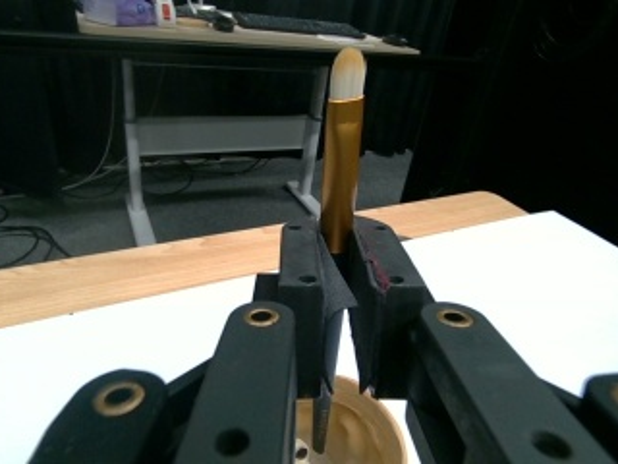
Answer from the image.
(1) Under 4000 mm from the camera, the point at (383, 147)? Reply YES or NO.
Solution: YES
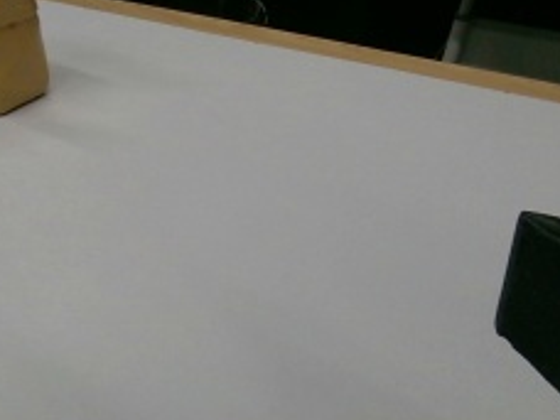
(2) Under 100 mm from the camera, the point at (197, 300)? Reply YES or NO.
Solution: NO
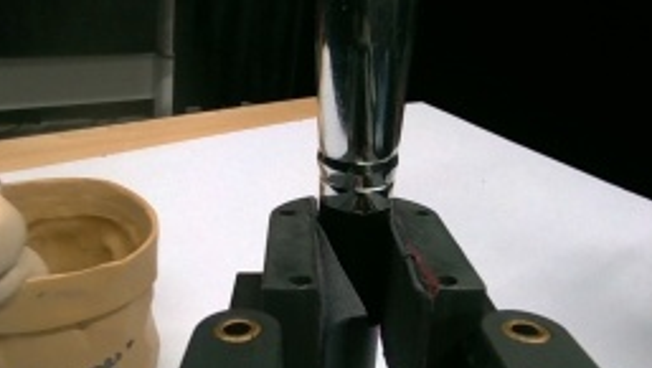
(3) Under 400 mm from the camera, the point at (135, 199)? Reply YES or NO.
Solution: YES
